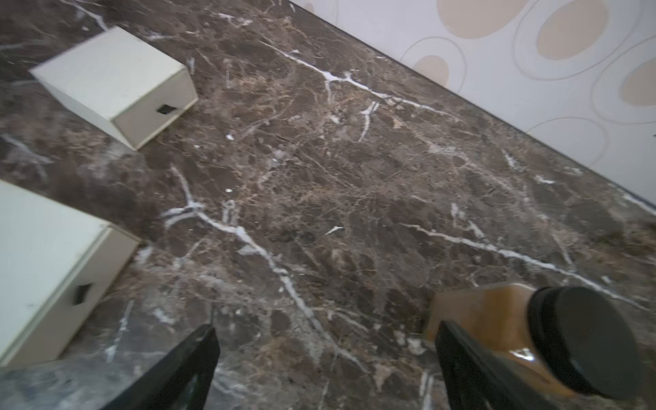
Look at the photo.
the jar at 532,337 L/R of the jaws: right
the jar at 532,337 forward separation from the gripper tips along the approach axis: 1.1cm
